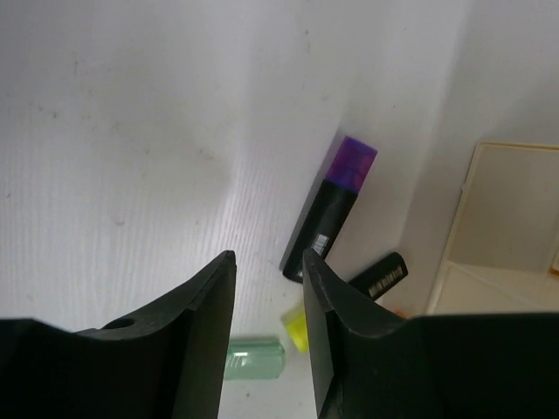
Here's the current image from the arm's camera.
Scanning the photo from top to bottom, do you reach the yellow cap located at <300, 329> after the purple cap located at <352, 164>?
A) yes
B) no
A)
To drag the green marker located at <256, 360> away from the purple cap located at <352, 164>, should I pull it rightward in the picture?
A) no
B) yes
A)
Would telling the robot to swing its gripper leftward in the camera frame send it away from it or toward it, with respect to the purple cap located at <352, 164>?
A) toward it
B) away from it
B)
